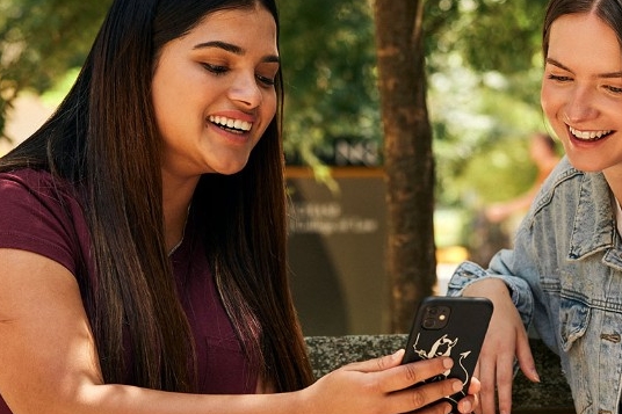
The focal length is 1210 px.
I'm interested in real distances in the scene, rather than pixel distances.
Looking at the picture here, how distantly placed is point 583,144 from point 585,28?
0.86 feet

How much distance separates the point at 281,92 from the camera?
3020 millimetres

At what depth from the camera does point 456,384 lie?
2.34 m

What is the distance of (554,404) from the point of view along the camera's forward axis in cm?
338

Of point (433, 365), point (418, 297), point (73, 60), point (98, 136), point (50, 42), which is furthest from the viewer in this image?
point (73, 60)

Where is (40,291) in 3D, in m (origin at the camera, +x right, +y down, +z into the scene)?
(-0.53, 0.17, 2.41)

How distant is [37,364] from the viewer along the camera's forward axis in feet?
7.72

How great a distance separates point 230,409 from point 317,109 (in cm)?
478

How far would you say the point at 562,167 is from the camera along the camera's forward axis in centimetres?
319

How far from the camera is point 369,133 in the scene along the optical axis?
8301mm

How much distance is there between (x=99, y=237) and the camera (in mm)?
2605

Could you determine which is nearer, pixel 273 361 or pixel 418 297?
pixel 273 361

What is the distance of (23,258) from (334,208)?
6472mm

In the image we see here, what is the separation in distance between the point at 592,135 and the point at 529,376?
615 mm

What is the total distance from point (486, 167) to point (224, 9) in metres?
27.8

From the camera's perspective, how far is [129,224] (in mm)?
2658

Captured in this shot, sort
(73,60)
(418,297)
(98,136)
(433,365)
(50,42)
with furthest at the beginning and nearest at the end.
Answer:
(73,60) > (50,42) > (418,297) > (98,136) > (433,365)

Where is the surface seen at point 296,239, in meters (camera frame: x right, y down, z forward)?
(-0.11, 0.24, 8.92)

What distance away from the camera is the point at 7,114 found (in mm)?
4890

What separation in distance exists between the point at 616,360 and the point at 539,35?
4.31m

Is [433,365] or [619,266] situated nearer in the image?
[433,365]

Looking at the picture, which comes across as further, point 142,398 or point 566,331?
point 566,331

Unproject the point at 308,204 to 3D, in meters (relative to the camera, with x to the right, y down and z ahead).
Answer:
(-0.02, -0.02, 8.90)
